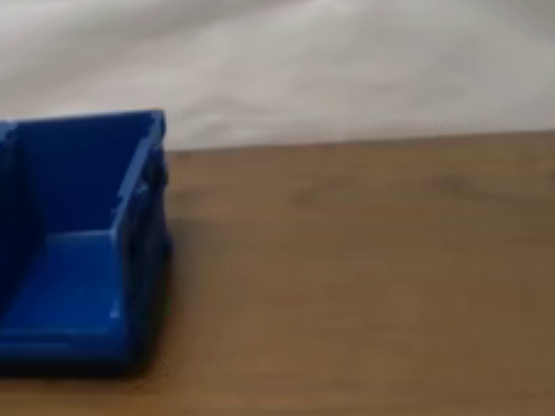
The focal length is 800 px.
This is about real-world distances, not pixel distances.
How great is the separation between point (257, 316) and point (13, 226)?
0.153m

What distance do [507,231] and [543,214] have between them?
0.032m

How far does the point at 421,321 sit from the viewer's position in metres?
0.420

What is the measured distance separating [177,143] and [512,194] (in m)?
0.241

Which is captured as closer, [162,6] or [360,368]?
[360,368]

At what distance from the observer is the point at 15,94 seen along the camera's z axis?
1.982ft

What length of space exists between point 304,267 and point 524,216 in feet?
0.454

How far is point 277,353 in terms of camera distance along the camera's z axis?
1.315ft

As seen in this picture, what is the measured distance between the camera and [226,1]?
22.61 inches

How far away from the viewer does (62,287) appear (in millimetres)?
455

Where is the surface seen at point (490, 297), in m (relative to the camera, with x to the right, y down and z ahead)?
(0.106, 0.046, 0.438)

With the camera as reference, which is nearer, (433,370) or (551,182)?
(433,370)

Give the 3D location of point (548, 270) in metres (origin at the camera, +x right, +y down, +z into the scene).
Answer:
(0.140, 0.034, 0.459)

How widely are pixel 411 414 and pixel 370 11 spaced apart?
31.3cm

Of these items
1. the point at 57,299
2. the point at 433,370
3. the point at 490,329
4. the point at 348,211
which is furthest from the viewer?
the point at 348,211

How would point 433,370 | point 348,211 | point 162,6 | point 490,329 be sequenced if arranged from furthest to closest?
1. point 162,6
2. point 348,211
3. point 490,329
4. point 433,370

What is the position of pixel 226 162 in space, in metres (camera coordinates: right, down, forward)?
(-0.040, -0.033, 0.602)

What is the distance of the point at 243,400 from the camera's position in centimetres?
37.2

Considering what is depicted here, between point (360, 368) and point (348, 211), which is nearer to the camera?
point (360, 368)

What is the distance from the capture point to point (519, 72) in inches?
23.61

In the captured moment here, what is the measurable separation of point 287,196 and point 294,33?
0.399 ft

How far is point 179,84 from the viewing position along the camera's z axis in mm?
603

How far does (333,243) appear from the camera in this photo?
0.492 m
